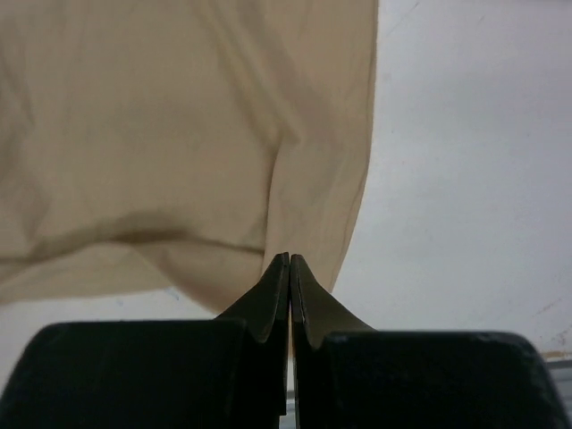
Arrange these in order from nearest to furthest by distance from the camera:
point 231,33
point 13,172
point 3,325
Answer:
point 231,33
point 13,172
point 3,325

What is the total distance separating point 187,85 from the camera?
9.79 inches

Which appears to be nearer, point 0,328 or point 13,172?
point 13,172

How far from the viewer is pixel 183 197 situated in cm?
27.9

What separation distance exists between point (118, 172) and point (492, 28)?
29.4 centimetres

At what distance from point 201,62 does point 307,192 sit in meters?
0.123

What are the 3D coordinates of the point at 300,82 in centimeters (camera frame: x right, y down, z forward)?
(0.5, -9.9, 25.3)

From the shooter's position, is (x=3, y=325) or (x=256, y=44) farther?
(x=3, y=325)

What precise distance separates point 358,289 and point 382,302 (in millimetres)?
28

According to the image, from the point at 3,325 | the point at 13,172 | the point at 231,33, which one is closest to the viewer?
the point at 231,33

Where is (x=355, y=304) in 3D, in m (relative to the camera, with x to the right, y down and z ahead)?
(0.058, 0.079, 0.331)

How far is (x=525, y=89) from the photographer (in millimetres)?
265

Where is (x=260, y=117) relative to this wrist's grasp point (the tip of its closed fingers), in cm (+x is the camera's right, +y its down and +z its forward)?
(-2.3, -9.4, 11.1)

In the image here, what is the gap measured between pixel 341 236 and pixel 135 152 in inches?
6.99

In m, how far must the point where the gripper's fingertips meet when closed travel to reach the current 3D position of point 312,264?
0.164

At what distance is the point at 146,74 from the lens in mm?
244

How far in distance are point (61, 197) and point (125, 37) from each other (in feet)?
0.428

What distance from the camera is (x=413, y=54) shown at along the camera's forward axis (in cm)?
24.9

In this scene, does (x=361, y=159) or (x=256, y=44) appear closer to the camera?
(x=256, y=44)

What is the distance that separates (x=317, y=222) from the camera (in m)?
0.296

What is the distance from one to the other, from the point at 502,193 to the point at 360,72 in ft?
0.526

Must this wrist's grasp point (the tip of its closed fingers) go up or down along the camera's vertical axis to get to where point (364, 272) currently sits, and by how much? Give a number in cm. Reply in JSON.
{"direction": "down", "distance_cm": 2.9}

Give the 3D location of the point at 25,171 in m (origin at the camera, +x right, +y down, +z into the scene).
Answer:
(-0.202, -0.037, 0.262)

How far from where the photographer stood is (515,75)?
0.260m

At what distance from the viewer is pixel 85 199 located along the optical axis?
0.899 feet

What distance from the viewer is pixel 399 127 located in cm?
27.0

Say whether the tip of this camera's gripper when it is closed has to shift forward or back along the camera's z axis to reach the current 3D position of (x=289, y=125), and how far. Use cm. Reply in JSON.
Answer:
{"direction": "forward", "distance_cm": 11.4}
